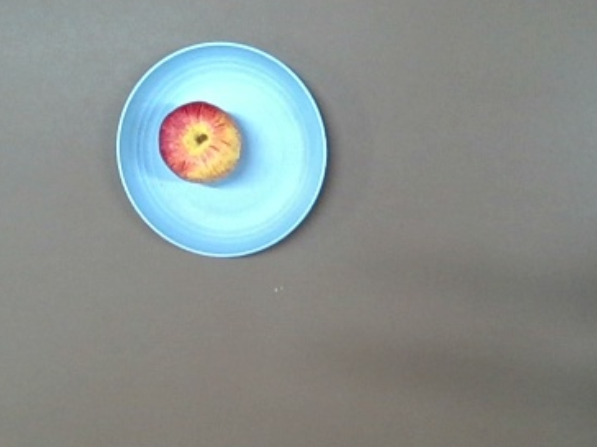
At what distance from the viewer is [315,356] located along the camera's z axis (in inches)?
25.64

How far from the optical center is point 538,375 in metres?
0.638

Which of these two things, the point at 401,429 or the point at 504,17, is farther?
the point at 401,429

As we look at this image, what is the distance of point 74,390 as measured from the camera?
0.673m

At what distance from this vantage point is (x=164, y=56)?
0.631 meters

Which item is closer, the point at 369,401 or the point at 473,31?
the point at 473,31

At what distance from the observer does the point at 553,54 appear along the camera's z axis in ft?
1.992

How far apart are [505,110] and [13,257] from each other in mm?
516

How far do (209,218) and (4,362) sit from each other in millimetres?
278

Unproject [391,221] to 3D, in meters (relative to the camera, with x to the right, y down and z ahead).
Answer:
(0.092, -0.001, 0.632)

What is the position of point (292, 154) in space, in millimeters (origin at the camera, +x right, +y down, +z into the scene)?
(-5, -65, 621)

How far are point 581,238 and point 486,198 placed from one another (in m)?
0.103

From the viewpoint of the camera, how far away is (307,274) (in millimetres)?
643

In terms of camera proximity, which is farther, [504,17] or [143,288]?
[143,288]

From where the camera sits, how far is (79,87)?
0.639m

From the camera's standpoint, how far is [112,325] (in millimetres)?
662

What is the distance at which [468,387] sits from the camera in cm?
64.4

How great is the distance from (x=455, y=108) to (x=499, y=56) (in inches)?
2.46

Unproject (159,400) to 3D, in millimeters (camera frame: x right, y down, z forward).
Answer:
(-148, 189, 668)

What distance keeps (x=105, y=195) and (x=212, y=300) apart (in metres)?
0.151

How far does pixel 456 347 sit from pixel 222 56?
0.369 m
